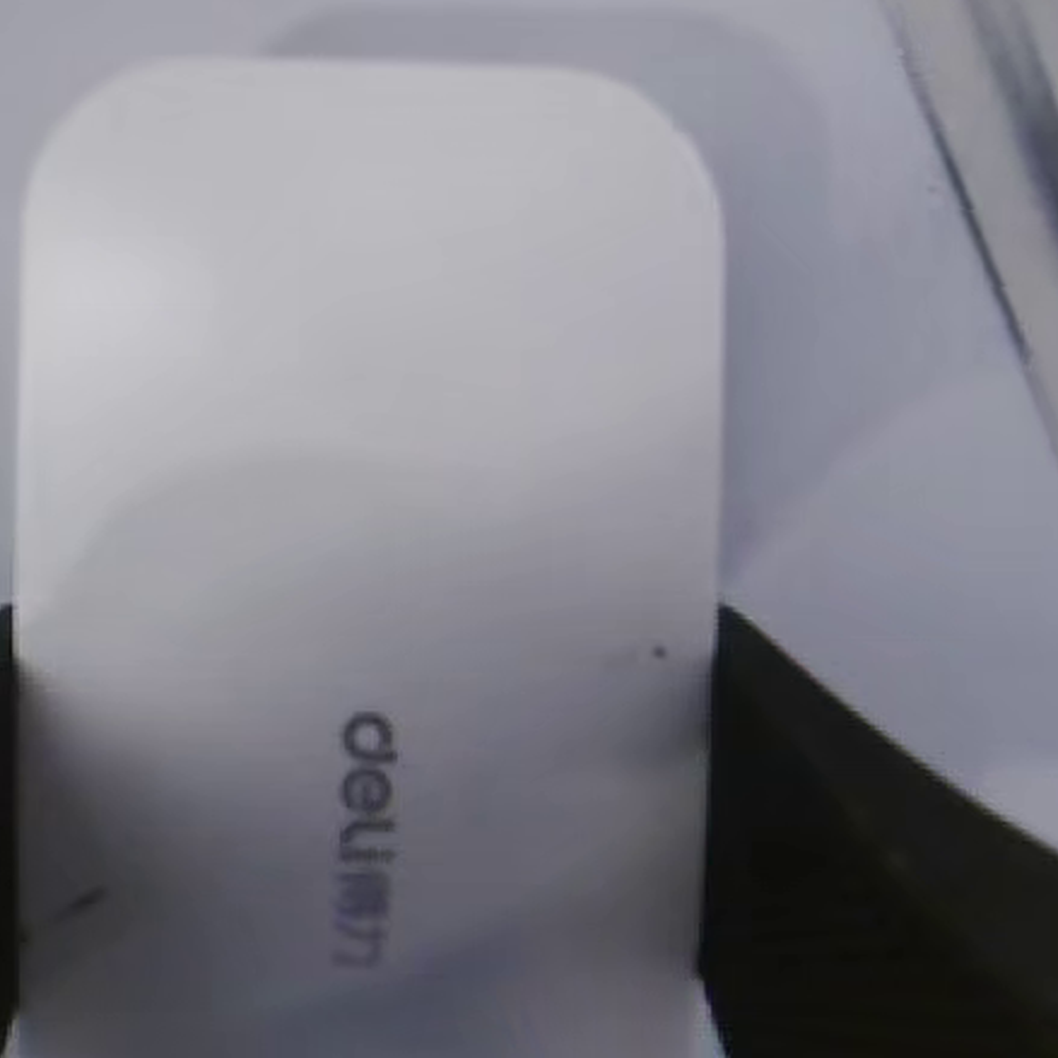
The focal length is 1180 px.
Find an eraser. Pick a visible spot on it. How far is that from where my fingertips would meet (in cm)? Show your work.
Where the fingertips would meet: at (360, 684), depth ≈ 12.1 cm
Eraser: at (367, 555), depth ≈ 10.6 cm
Ahead = object depth - fingertip depth = 10.6 - 12.1 = -1.5 cm
Right of the fingertips ≈ 0.1 cm
Down from the fingertips ≈ -1.5 cm
Straight-line distance = √(ahead² + right² + down²) = √((-1.5)² + 0.1² + (-1.5)²) = 2.1 cm
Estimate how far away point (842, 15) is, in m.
0.129
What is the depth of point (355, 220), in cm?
10.6
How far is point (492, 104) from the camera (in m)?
0.106
